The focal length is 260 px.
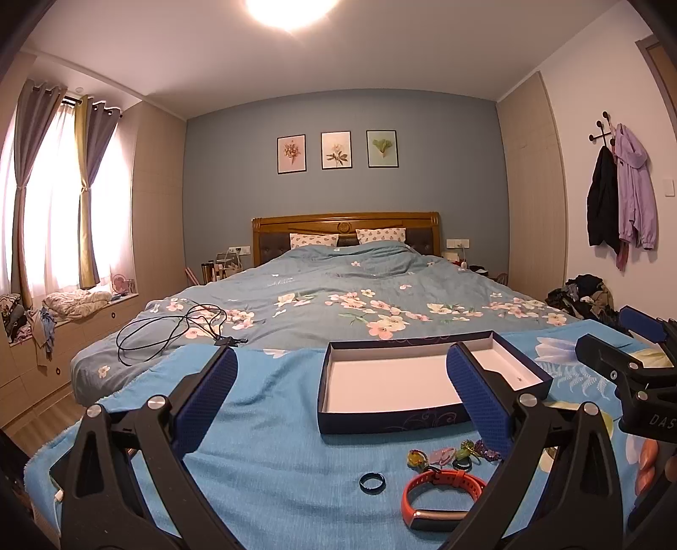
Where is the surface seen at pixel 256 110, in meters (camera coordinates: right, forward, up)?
(-0.930, 2.330, 1.763)

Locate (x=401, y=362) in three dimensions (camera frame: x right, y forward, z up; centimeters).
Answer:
(9.6, 39.3, -14.4)

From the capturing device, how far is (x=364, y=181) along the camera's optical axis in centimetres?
239.3

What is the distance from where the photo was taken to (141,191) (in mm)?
1838

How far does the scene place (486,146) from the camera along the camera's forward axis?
223.5 centimetres

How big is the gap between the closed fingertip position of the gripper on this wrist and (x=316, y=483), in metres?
0.16

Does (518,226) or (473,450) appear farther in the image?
(518,226)

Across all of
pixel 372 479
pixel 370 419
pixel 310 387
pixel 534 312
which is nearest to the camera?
pixel 372 479

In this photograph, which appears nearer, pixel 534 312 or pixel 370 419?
pixel 370 419

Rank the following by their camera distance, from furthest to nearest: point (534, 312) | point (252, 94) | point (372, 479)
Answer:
point (252, 94) → point (534, 312) → point (372, 479)

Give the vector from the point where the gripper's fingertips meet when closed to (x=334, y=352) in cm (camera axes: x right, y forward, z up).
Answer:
(-1.1, 28.4, -9.6)

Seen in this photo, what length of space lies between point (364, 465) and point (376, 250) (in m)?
1.93

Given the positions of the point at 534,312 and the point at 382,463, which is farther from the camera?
the point at 534,312

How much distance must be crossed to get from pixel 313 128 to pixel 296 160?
0.37 meters

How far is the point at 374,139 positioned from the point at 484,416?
2.65 m

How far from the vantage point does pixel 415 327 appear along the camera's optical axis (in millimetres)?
686

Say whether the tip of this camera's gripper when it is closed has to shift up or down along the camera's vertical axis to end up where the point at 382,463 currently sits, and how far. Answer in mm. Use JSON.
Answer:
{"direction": "down", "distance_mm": 146}

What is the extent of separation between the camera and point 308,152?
7.810 ft

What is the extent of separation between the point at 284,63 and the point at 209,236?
6.326 feet

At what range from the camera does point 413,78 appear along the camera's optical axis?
6.483 ft

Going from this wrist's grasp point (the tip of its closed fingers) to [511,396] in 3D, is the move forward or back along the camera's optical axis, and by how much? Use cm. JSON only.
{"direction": "back", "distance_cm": 7.0}

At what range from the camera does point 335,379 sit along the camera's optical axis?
356mm

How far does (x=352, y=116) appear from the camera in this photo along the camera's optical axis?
7.531 feet

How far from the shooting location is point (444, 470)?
0.527 ft

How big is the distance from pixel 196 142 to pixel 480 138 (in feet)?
10.43

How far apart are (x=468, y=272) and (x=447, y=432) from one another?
1.44 m

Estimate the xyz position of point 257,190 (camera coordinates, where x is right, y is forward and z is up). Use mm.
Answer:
(-853, 2470, 840)
